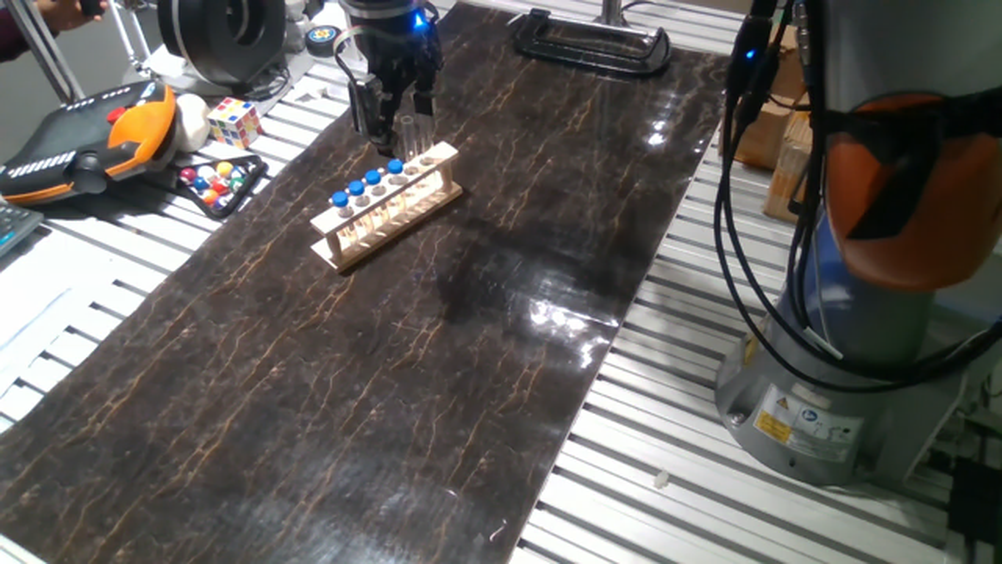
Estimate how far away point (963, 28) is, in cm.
42.9
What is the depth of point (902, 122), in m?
0.458
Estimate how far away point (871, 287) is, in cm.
51.3
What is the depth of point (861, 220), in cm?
49.3
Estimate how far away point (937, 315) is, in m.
0.508
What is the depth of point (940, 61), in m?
0.438
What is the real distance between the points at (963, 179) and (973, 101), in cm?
4.8
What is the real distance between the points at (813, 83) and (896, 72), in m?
0.065
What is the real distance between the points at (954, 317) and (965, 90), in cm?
16.2
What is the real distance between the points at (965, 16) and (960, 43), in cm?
1.5
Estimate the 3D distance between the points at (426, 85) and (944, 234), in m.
0.557
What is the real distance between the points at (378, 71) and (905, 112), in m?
0.487
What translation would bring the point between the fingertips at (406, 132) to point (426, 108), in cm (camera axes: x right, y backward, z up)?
2.2, -1.9, 3.2
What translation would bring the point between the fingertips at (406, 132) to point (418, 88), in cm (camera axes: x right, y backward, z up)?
1.4, -0.2, 5.2
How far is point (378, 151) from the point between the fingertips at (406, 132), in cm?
5.5
